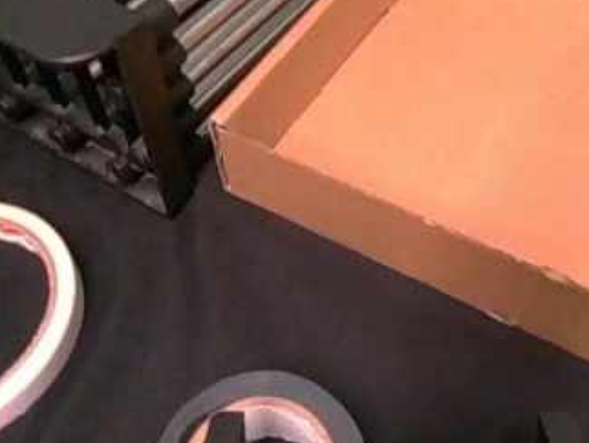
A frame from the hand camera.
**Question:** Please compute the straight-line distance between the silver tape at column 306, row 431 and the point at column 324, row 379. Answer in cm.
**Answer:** approx. 2.7 cm

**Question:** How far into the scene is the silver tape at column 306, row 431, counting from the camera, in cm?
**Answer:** approx. 21.5 cm

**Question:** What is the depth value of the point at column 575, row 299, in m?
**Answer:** approx. 0.213 m

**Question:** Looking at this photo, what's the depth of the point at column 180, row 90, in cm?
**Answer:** approx. 25.8 cm

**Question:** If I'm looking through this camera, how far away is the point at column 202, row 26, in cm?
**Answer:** approx. 25.6 cm

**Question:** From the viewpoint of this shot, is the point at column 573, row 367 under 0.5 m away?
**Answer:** yes

